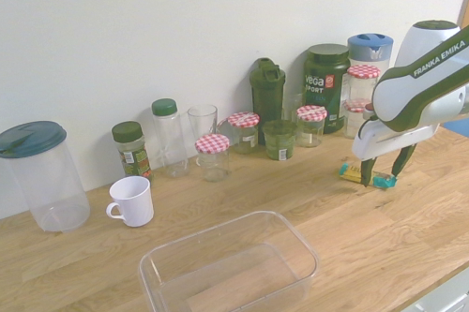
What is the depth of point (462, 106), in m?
0.56
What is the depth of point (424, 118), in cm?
55.4
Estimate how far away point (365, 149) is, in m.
0.72
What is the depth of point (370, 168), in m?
0.78
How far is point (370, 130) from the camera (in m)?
0.70
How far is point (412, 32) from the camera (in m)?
0.61
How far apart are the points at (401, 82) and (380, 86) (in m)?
0.04
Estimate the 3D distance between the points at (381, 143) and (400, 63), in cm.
15.6
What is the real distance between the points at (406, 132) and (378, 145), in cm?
7.0
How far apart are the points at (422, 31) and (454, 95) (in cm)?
12.5
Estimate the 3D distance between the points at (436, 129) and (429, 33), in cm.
25.0
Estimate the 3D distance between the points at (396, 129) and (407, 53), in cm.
14.7
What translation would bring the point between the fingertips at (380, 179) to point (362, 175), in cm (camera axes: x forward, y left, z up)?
-2.6, 5.0, 0.7
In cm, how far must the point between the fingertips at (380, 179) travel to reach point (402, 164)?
5.8
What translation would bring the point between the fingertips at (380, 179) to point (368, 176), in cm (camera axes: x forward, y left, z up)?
-4.8, 4.5, 0.4
